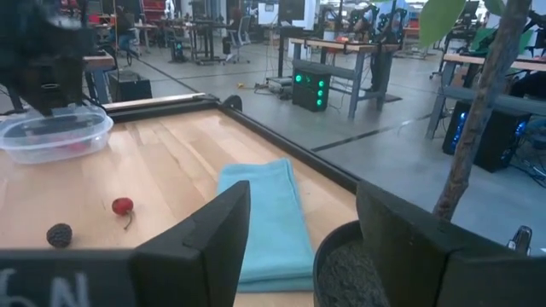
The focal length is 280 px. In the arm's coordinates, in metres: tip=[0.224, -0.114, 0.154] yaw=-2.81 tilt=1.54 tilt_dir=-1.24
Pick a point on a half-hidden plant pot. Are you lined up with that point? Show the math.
Half-hidden plant pot: at (345, 280)
Where the gripper would land if lowered vertically: below the picture
Error right in the picture ≈ 0.039 m
Error up in the picture ≈ 0.040 m
Picture right, in the arm's axes = (cos(yaw), sin(yaw)) = (cos(-2.81), sin(-2.81)) = (-0.946, -0.326)
Picture up, in the arm's axes = (-sin(yaw), cos(yaw)) = (0.326, -0.946)
Move = error right × picture right + error up × picture up = 0.039 × (-0.946, -0.326) + 0.040 × (0.326, -0.946) = (-0.024, -0.051) m
New position = tip + move = (0.224, -0.114) + (-0.024, -0.051) = (0.200, -0.165) m
Distance to move = √((-0.024)² + (-0.051)²) = 0.056 m
Lined up (within 0.02 m)? 0.056 ≥ 0.02, so no
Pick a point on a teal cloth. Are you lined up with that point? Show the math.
Teal cloth: at (277, 263)
Where the gripper would land if lowered vertically: below the picture
Error right in the picture ≈ -0.001 m
Error up in the picture ≈ 0.123 m
Picture right, in the arm's axes = (cos(yaw), sin(yaw)) = (cos(-2.81), sin(-2.81)) = (-0.946, -0.326)
Picture up, in the arm's axes = (-sin(yaw), cos(yaw)) = (0.326, -0.946)
Move = error right × picture right + error up × picture up = -0.001 × (-0.946, -0.326) + 0.123 × (0.326, -0.946) = (0.041, -0.116) m
New position = tip + move = (0.224, -0.114) + (0.041, -0.116) = (0.265, -0.230) m
Distance to move = √(0.041² + (-0.116)²) = 0.123 m
Lined up (within 0.02 m)? 0.123 ≥ 0.02, so no
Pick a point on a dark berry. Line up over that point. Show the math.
Dark berry: at (60, 233)
Where the gripper would land if lowered vertically: below the picture
Error right in the picture ≈ -0.243 m
Error up in the picture ≈ 0.154 m
Picture right, in the arm's axes = (cos(yaw), sin(yaw)) = (cos(-2.81), sin(-2.81)) = (-0.946, -0.326)
Picture up, in the arm's axes = (-sin(yaw), cos(yaw)) = (0.326, -0.946)
Move = error right × picture right + error up × picture up = -0.243 × (-0.946, -0.326) + 0.154 × (0.326, -0.946) = (0.280, -0.066) m
New position = tip + move = (0.224, -0.114) + (0.280, -0.066) = (0.504, -0.180) m
Distance to move = √(0.280² + (-0.066)²) = 0.288 m
Already lined up (within 0.02 m)? 0.288 ≥ 0.02, so no
